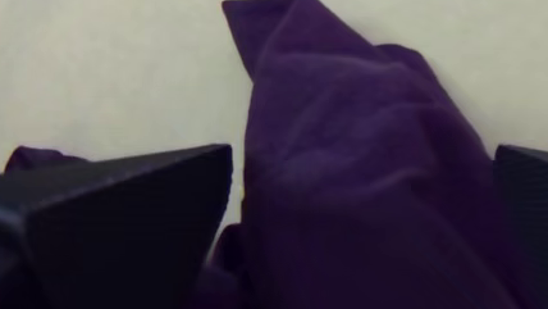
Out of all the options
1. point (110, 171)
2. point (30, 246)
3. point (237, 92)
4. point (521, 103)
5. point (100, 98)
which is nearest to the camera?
point (30, 246)

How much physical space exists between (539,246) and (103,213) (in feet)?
0.277

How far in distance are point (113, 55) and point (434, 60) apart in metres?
0.202

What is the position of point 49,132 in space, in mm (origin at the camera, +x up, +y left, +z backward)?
(6, 157, -279)

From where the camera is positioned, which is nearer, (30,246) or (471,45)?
(30,246)

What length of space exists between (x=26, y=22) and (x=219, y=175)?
337 mm

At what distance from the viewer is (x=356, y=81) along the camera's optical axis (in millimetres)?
111

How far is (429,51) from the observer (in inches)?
7.60

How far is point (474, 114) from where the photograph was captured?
177 mm

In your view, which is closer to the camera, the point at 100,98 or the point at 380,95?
the point at 380,95

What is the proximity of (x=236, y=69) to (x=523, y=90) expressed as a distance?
0.475 feet

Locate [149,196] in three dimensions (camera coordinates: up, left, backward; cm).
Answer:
(-0.9, 2.3, -7.9)

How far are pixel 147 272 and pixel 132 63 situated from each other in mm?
212

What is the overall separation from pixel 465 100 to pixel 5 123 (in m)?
0.325

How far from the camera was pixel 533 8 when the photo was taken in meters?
0.178

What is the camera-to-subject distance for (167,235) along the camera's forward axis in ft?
0.282

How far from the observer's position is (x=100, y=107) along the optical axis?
0.868 feet

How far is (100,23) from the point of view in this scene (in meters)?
0.293

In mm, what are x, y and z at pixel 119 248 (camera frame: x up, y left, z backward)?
(-17, 27, -72)

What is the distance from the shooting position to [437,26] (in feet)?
0.641

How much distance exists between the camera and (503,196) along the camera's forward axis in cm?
9.7

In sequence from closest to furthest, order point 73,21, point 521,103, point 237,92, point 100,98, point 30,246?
point 30,246
point 521,103
point 237,92
point 100,98
point 73,21

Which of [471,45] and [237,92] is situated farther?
[237,92]
